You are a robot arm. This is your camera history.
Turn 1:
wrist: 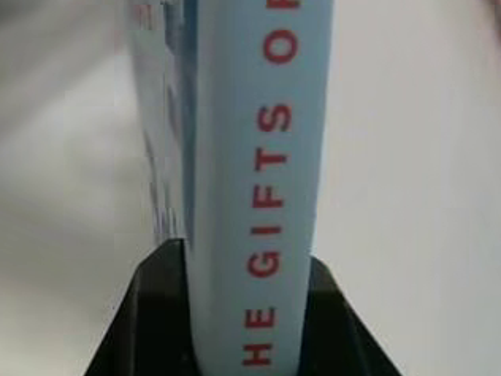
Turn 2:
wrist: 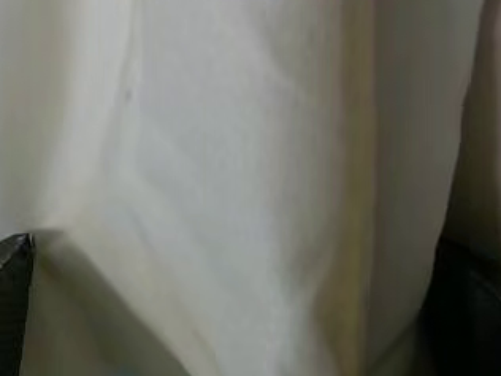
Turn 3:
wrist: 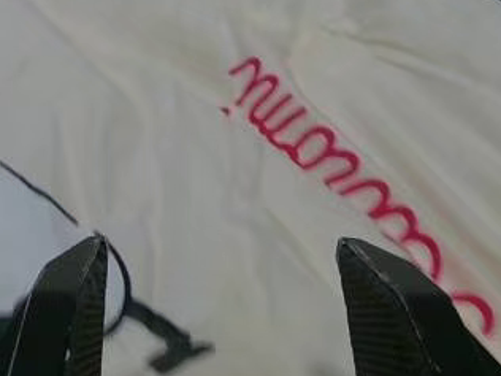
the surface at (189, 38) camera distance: 32.2cm
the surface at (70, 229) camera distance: 21.4cm
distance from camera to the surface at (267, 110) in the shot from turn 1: 6.3cm
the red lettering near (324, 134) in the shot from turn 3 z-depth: 28.5cm
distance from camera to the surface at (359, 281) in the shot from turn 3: 10.8cm
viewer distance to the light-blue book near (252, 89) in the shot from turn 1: 6.2cm
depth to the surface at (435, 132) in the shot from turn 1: 48.0cm
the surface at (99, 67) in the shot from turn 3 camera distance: 28.0cm
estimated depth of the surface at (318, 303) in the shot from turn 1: 8.2cm
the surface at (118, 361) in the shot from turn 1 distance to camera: 7.1cm
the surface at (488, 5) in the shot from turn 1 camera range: 48.9cm
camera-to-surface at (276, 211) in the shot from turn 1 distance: 6.5cm
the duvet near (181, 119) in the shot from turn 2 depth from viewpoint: 7.6cm
